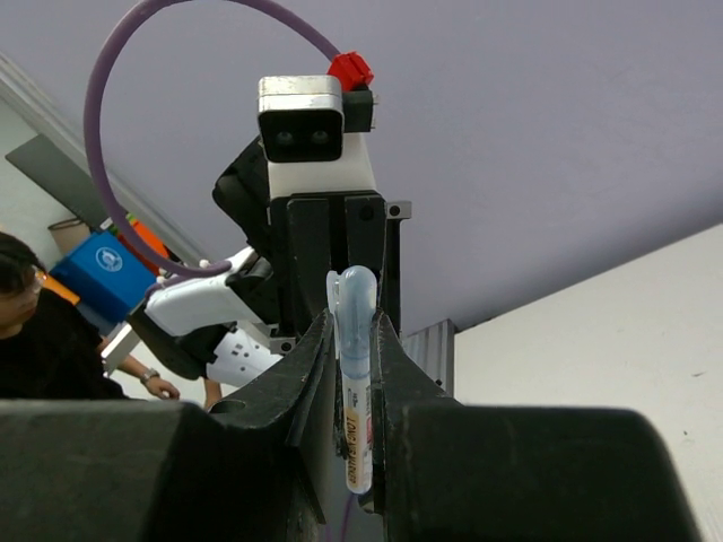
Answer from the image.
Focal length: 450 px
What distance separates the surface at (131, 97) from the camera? 66.8 centimetres.
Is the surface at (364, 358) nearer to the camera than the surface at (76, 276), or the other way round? The surface at (364, 358).
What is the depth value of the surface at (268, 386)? 8.6 centimetres.
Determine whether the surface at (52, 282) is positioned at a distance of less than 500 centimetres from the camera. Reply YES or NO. YES.
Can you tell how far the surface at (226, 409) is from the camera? 7.3 centimetres.
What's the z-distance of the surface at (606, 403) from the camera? 52.7 centimetres.
